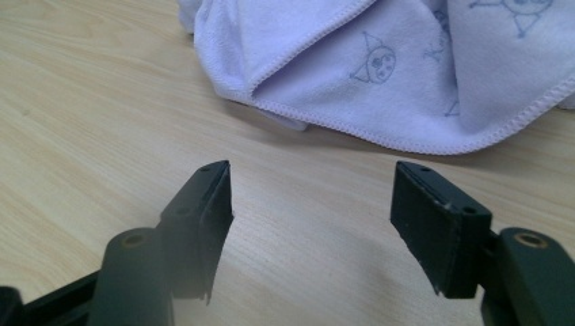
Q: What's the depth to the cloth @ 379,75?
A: 6.2 in.
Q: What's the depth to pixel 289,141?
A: 6.9 in.
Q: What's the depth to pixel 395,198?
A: 3.9 in.
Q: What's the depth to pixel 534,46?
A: 4.9 in.
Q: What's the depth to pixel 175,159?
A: 6.9 in.
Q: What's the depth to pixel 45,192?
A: 6.8 in.
